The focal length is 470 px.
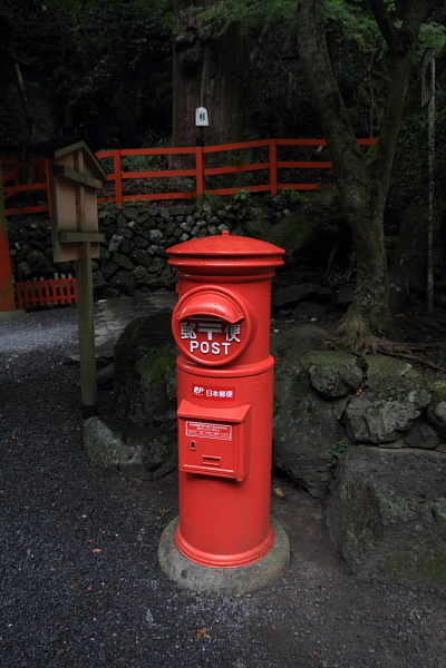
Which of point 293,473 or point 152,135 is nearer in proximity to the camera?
point 293,473

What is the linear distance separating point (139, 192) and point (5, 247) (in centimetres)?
348

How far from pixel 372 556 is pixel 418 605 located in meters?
0.32

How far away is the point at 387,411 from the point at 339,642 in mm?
1547

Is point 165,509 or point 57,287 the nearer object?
point 165,509

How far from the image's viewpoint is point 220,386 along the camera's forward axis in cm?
244

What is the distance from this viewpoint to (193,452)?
2.49 meters

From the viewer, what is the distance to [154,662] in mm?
2150

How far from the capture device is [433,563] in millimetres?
2607

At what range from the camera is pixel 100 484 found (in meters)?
3.56

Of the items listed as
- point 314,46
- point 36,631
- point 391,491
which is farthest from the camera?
point 314,46

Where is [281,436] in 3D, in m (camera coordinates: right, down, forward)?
(0.45, 0.78, 3.54)

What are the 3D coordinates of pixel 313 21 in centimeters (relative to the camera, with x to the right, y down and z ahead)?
(79, -272, 404)

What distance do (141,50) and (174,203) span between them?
648 cm

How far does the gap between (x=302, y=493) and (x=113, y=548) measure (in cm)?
145

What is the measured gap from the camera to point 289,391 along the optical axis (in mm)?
3697

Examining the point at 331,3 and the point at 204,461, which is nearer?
the point at 204,461

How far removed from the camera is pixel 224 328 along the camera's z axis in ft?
7.74

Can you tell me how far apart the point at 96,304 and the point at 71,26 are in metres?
9.19

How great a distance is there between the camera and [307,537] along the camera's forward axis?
10.2 feet

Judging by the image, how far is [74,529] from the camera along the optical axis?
3.06 m

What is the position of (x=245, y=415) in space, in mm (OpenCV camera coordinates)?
(120, 431, 2445)

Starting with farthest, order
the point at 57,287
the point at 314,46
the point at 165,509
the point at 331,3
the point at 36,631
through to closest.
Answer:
the point at 57,287 → the point at 331,3 → the point at 314,46 → the point at 165,509 → the point at 36,631
